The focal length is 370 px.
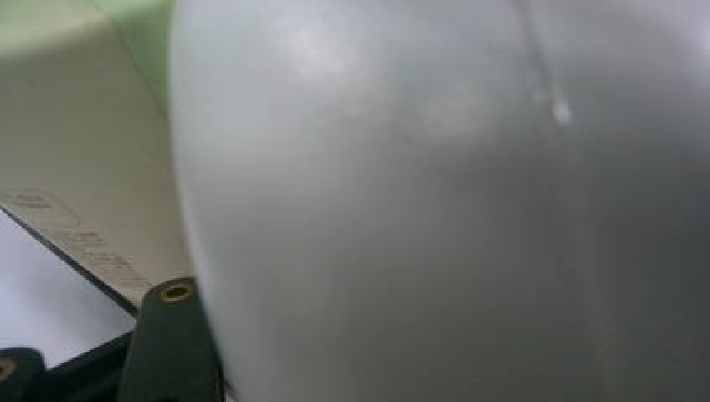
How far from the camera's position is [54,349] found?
0.210 m

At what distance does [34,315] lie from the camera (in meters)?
0.222

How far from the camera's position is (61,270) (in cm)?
24.0

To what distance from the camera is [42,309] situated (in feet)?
0.738
